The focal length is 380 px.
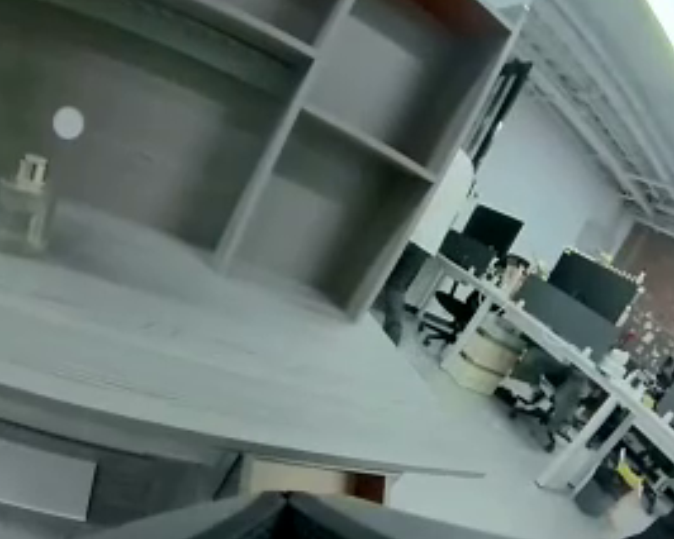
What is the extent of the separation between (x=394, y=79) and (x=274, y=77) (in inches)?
8.08

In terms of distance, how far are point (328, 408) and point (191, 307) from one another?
19.0cm

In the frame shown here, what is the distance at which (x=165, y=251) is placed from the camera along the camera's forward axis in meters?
0.518

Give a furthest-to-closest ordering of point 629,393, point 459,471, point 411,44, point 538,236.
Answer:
point 538,236
point 629,393
point 411,44
point 459,471

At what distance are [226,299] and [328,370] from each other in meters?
0.158

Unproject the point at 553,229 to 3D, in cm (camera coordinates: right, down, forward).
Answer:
(224.8, -44.2, 380.0)

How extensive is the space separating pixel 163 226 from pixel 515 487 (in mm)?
2110

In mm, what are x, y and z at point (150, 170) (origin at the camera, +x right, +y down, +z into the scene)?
(-291, -163, 556)

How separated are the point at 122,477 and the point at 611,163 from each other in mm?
4539

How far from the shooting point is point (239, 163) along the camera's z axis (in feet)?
1.969

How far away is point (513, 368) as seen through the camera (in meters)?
2.842

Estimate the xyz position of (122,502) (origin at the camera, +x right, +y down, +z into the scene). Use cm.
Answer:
(-35.8, 40.0, 51.8)

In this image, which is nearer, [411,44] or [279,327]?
[279,327]

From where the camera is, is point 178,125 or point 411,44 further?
point 411,44

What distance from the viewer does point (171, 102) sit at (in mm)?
530

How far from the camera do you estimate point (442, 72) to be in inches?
25.48

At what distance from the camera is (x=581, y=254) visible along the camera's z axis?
2.307m

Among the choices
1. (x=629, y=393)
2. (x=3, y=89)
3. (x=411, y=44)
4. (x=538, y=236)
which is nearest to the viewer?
(x=3, y=89)

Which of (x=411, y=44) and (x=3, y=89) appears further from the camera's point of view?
(x=411, y=44)

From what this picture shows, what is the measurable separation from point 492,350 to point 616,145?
2558 mm

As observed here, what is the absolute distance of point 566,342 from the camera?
2131mm

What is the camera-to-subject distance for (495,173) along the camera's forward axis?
335.6 cm

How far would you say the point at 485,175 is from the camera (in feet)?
10.929
